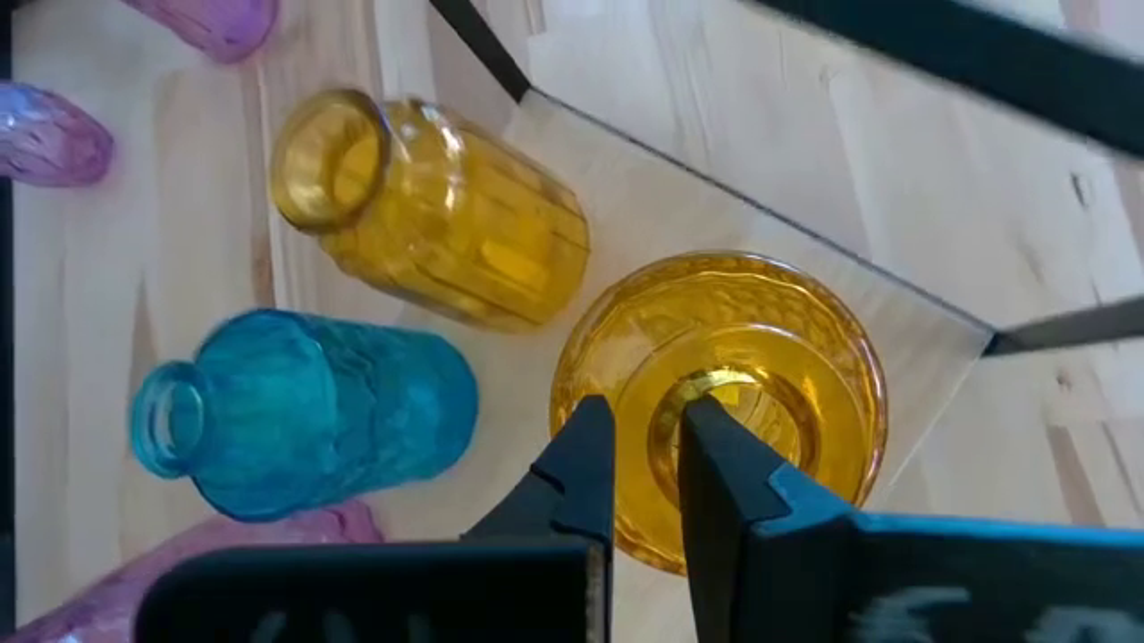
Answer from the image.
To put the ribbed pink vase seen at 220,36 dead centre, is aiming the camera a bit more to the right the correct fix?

no

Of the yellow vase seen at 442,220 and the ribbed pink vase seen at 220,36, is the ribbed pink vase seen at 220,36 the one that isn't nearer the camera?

yes

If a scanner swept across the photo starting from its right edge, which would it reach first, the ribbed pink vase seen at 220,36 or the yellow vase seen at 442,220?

the yellow vase

